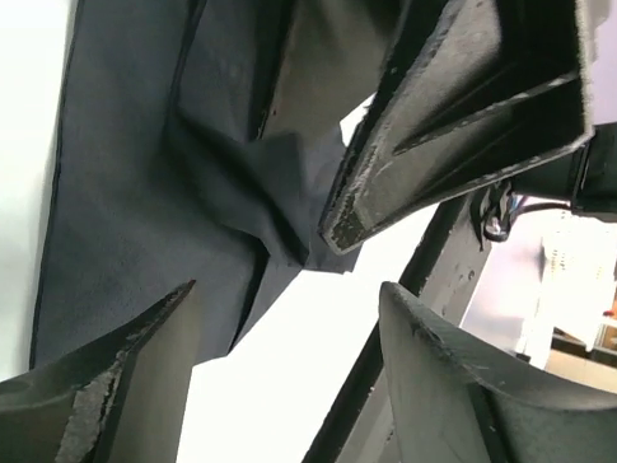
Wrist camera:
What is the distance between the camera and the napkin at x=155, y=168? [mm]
Roughly 158 millimeters from the viewpoint.

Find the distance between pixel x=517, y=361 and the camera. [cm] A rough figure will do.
That's 9 centimeters.

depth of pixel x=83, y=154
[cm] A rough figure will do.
Maybe 14 centimeters.

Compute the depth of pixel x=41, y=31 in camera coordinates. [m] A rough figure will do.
0.12 meters from the camera.

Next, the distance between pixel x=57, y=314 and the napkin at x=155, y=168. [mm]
My estimate is 53 millimeters.

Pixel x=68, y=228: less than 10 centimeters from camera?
no

